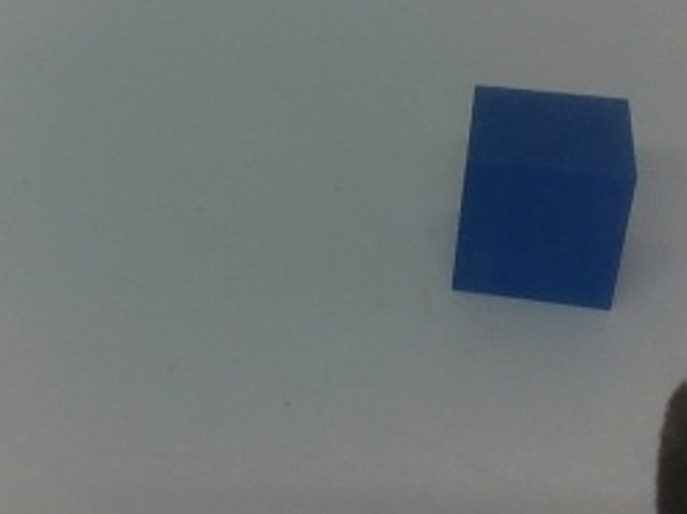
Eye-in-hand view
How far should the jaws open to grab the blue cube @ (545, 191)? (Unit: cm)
4.8 cm
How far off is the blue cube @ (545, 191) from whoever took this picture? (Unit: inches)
15.0 in
